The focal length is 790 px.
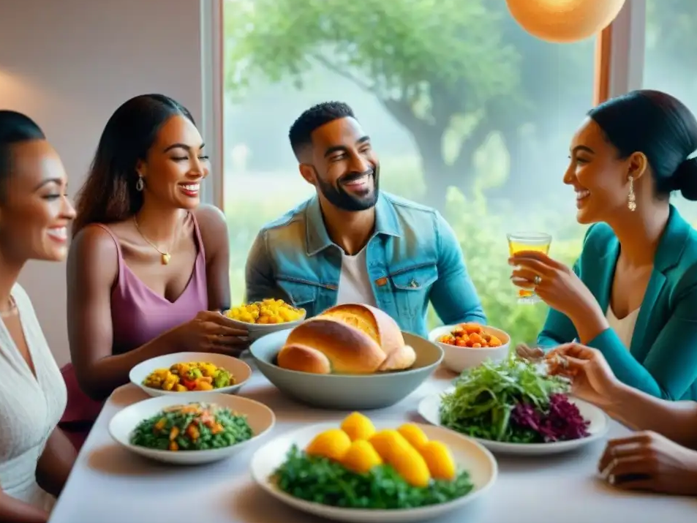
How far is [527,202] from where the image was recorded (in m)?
3.68

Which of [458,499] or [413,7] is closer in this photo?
[458,499]

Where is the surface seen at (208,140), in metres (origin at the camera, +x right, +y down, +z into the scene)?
(-0.63, -0.54, 3.50)

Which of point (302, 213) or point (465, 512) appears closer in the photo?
point (465, 512)

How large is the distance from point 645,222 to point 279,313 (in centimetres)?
99

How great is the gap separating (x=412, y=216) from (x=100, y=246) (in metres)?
0.97

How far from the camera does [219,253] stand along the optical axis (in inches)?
95.8

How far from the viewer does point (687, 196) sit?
6.76 ft

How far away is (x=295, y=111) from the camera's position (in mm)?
3587

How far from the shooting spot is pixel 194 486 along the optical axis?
4.10ft

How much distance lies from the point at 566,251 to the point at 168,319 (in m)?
2.14

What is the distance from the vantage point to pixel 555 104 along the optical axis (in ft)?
11.9

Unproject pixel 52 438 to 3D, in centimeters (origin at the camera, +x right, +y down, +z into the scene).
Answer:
(-69, 41, 182)

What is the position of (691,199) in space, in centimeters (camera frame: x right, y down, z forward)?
(90, -16, 206)

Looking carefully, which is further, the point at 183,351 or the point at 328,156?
the point at 328,156

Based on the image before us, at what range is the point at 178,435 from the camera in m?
1.30

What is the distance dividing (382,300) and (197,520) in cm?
135

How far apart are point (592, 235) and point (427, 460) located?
4.43 feet

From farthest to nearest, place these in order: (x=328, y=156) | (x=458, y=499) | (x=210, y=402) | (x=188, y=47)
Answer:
(x=188, y=47) > (x=328, y=156) > (x=210, y=402) > (x=458, y=499)

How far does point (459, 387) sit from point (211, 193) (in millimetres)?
2279

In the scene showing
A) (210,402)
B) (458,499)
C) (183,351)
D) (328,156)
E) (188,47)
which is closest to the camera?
(458,499)

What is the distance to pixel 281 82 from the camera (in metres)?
3.55

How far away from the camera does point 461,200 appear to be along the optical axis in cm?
365
